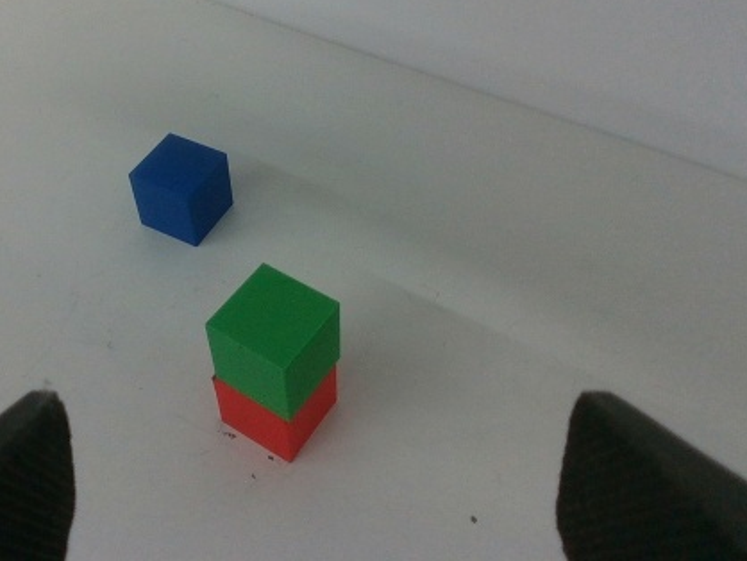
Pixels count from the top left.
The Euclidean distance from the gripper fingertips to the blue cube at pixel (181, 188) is 43.0 centimetres.
